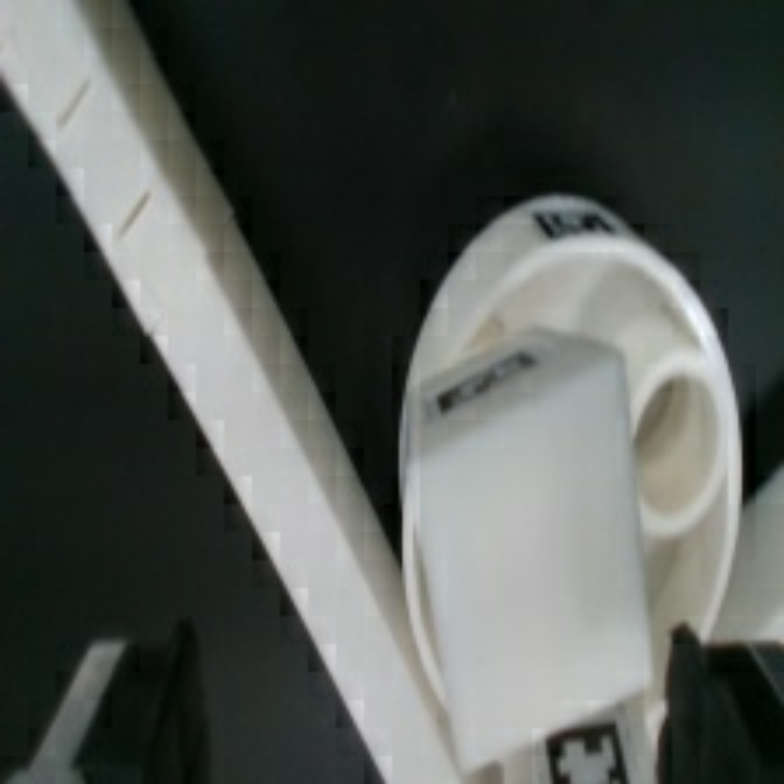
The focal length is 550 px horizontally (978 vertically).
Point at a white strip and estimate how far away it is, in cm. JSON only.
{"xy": [82, 75], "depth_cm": 13.4}
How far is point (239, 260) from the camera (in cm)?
16.5
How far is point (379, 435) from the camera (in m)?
0.190
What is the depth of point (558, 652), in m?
0.093
